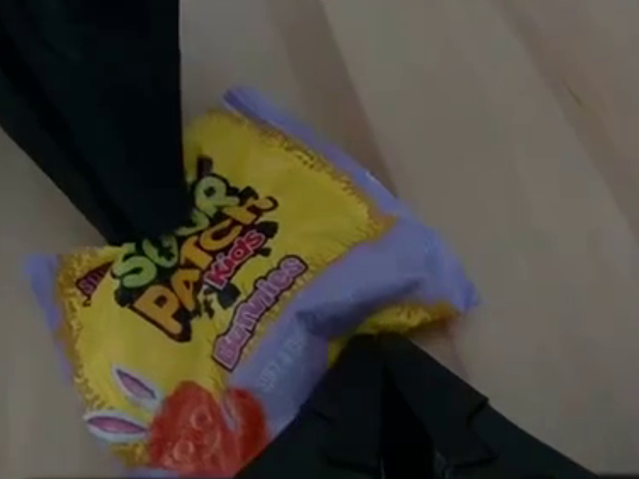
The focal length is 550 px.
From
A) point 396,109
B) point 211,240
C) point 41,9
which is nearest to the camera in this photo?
point 41,9

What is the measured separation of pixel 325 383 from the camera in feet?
0.268

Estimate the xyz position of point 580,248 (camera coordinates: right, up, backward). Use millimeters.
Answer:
(56, -2, -118)

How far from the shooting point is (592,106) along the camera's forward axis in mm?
134

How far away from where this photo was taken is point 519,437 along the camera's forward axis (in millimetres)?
64

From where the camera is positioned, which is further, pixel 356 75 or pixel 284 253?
pixel 356 75

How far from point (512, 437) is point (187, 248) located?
76 mm

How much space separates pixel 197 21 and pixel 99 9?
0.189 ft

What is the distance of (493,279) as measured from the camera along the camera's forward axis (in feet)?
0.380

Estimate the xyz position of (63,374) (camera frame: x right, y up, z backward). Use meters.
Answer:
(-0.053, -0.028, -0.112)

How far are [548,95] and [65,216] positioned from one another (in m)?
0.120

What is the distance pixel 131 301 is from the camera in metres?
0.114

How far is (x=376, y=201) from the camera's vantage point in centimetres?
11.9

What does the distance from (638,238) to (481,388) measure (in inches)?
1.92

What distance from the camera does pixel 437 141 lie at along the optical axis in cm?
13.2

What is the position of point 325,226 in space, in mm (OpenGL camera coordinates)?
(1, 3, -115)

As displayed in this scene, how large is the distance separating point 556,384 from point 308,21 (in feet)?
0.363

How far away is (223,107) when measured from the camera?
13.7cm

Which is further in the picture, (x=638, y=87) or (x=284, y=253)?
(x=638, y=87)

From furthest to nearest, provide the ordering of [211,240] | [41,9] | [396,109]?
[396,109], [211,240], [41,9]

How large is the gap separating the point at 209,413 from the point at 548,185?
8.8cm

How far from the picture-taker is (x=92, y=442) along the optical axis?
4.16 inches
